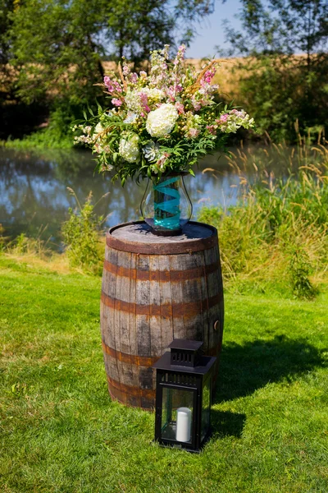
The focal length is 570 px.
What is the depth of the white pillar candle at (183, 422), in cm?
365.8
